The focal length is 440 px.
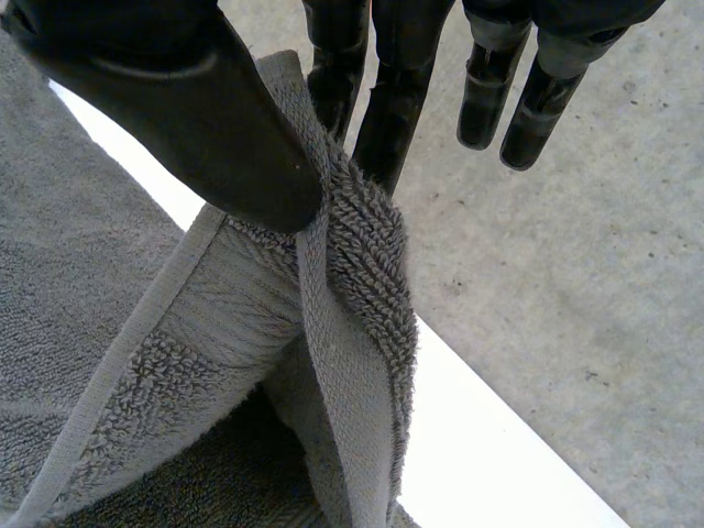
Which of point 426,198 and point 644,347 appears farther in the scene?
point 426,198

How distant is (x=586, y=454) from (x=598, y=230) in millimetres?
286

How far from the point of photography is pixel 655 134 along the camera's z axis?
51.5 centimetres

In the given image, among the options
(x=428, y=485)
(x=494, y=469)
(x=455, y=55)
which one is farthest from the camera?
(x=455, y=55)

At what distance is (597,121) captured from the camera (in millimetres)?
543

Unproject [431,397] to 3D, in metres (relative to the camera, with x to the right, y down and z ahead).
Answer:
(0.092, 0.152, 0.478)

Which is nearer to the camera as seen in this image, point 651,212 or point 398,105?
point 398,105

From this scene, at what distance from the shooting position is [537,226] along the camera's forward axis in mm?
577

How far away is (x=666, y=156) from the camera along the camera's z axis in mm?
510

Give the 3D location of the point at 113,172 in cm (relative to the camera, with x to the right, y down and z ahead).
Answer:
(-19.2, -7.2, 35.2)

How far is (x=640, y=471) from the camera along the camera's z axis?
20.49 inches

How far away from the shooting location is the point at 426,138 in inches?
25.61

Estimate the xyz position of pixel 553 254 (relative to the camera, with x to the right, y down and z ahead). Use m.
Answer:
(0.270, -0.008, 0.567)

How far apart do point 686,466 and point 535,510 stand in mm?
218

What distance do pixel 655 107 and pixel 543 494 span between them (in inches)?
18.41

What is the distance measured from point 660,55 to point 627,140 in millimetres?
102

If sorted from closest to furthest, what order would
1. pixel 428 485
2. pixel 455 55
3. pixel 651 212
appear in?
1. pixel 428 485
2. pixel 651 212
3. pixel 455 55

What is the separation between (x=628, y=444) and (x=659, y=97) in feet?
1.387

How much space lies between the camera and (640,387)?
521 millimetres

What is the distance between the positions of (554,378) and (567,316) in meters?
0.084

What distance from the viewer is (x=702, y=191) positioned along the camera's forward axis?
19.42 inches

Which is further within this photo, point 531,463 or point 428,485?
point 531,463

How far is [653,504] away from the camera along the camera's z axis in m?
0.514
